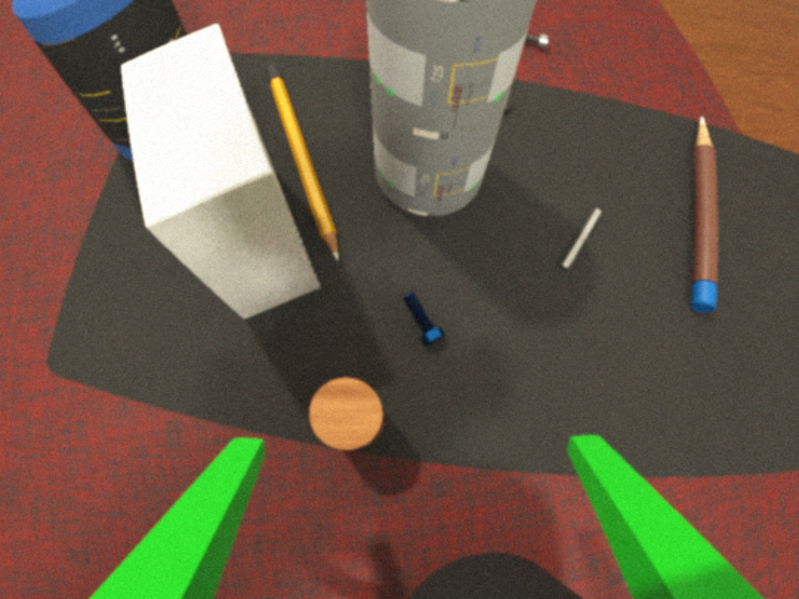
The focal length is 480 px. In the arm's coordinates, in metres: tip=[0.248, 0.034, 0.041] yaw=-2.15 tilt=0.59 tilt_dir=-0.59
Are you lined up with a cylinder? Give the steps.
Cylinder: at (346, 414)
Going straight down, the gripper lands at: (406, 446)
Gap right in the image ≈ -0.022 m
Gap up in the image ≈ 0.011 m
Image right, in the arm's axes = (cos(yaw), sin(yaw)) = (cos(-2.15), sin(-2.15)) = (-0.547, -0.837)
Image up, in the arm's axes = (-sin(yaw), cos(yaw)) = (0.837, -0.547)
Move = gap right × image right + gap up × image up = -0.022 × (-0.547, -0.837) + 0.011 × (0.837, -0.547) = (0.021, 0.012) m
Goal = tip + move = (0.248, 0.034) + (0.021, 0.012) = (0.269, 0.046) m
Length of the move = √(0.021² + 0.012²) = 0.024 m
Lined up (within 0.02 m)? 0.024 ≥ 0.02, so no
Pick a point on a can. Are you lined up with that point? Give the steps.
Can: at (444, 45)
Going straight down, the gripper lands at: (406, 446)
Gap right in the image ≈ 0.008 m
Gap up in the image ≈ 0.104 m
Image right, in the arm's axes = (cos(yaw), sin(yaw)) = (cos(-2.15), sin(-2.15)) = (-0.547, -0.837)
Image up, in the arm's axes = (-sin(yaw), cos(yaw)) = (0.837, -0.547)
Move = gap right × image right + gap up × image up = 0.008 × (-0.547, -0.837) + 0.104 × (0.837, -0.547) = (0.083, -0.064) m
Goal = tip + move = (0.248, 0.034) + (0.083, -0.064) = (0.331, -0.030) m
Length of the move = √(0.083² + (-0.064)²) = 0.105 m
Lined up (within 0.02 m)? 0.105 ≥ 0.02, so no
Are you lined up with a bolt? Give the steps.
Bolt: at (423, 321)
Going straight down, the gripper lands at: (406, 446)
Gap right in the image ≈ 0.007 m
Gap up in the image ≈ 0.053 m
Image right, in the arm's axes = (cos(yaw), sin(yaw)) = (cos(-2.15), sin(-2.15)) = (-0.547, -0.837)
Image up, in the arm's axes = (-sin(yaw), cos(yaw)) = (0.837, -0.547)
Move = gap right × image right + gap up × image up = 0.007 × (-0.547, -0.837) + 0.053 × (0.837, -0.547) = (0.041, -0.035) m
Goal = tip + move = (0.248, 0.034) + (0.041, -0.035) = (0.289, -0.001) m
Length of the move = √(0.041² + (-0.035)²) = 0.054 m
Lined up (within 0.02 m)? 0.054 ≥ 0.02, so no
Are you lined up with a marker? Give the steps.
Marker: at (705, 225)
Going straight down, the gripper lands at: (406, 446)
Gap right in the image ≈ 0.157 m
Gap up in the image ≈ 0.099 m
Image right, in the arm's axes = (cos(yaw), sin(yaw)) = (cos(-2.15), sin(-2.15)) = (-0.547, -0.837)
Image up, in the arm's axes = (-sin(yaw), cos(yaw)) = (0.837, -0.547)
Move = gap right × image right + gap up × image up = 0.157 × (-0.547, -0.837) + 0.099 × (0.837, -0.547) = (-0.003, -0.186) m
Goal = tip + move = (0.248, 0.034) + (-0.003, -0.186) = (0.245, -0.152) m
Length of the move = √((-0.003)² + (-0.186)²) = 0.186 m
Lined up (within 0.02 m)? 0.186 ≥ 0.02, so no
